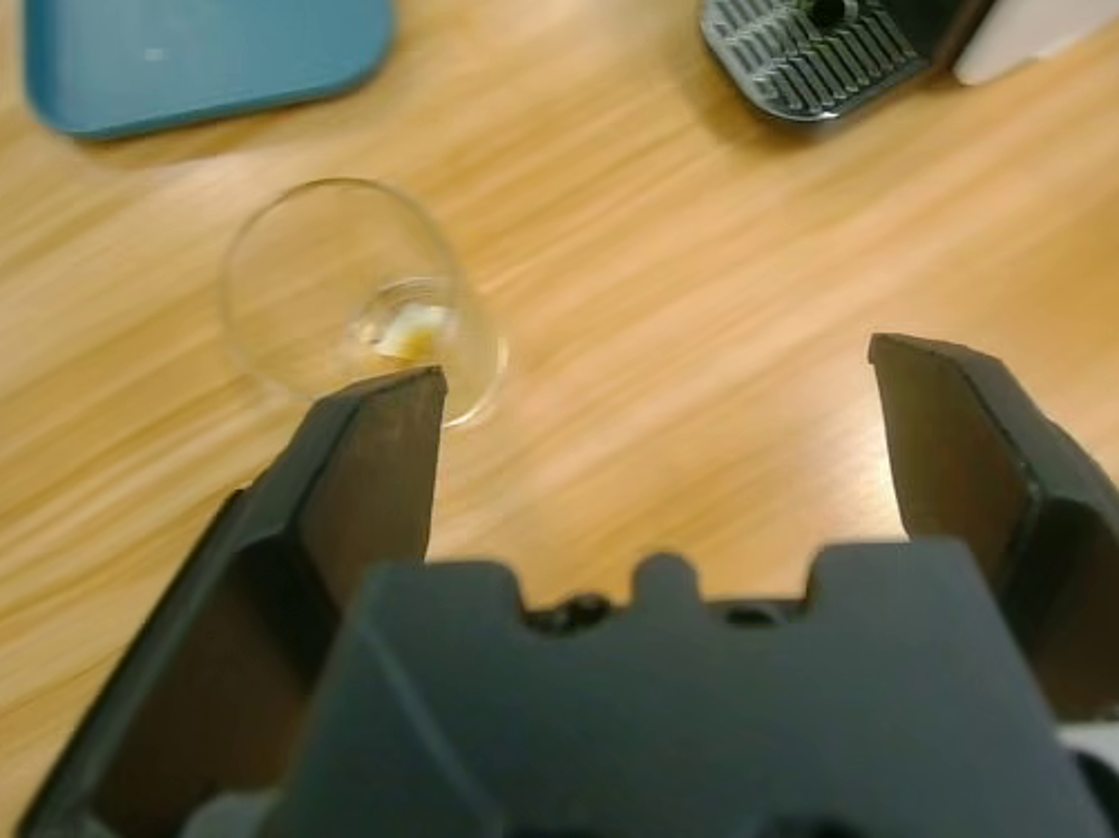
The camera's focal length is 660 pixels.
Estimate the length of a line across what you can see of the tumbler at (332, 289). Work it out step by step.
Physical size: about 10.4 cm
Opposite edges: (222, 271), (488, 316)
Size in pixels = sqrt((488 - 222)^2 + (316 - 271)^2) = 270 px
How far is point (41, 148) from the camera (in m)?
0.29
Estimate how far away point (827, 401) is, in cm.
28.1
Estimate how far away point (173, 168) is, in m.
0.29
